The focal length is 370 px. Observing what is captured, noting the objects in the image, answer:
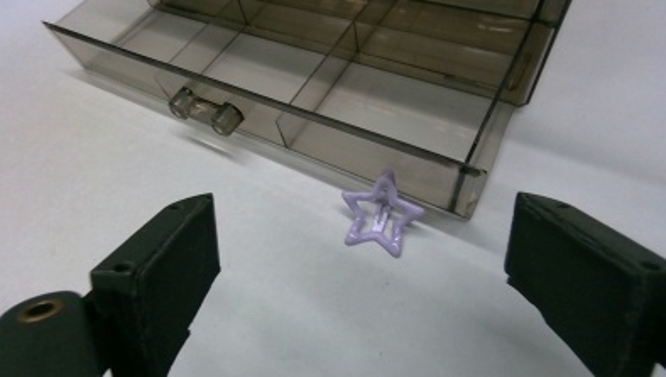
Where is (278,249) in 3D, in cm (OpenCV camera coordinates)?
(-2.0, 2.2, 13.3)

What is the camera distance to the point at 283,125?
143 mm

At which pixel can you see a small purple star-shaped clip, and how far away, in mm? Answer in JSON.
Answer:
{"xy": [381, 215], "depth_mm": 136}

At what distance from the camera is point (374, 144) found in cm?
12.1

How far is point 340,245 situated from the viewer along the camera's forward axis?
0.429 feet

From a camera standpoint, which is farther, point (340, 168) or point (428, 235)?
point (340, 168)

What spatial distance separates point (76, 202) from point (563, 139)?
204 millimetres

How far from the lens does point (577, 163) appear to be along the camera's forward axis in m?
0.136

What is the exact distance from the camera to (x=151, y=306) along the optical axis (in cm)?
6.3

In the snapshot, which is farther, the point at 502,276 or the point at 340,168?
the point at 340,168

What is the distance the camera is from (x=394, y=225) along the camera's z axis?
0.132m

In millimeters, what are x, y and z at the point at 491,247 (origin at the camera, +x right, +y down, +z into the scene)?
(53, 20, 123)

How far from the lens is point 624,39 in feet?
0.555

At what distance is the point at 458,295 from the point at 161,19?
237mm

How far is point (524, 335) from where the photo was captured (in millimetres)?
107

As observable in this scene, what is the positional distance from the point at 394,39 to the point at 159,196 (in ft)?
0.402

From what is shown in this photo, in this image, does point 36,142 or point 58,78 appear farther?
point 58,78

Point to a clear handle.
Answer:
(203,110)

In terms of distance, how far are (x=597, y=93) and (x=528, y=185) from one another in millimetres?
59
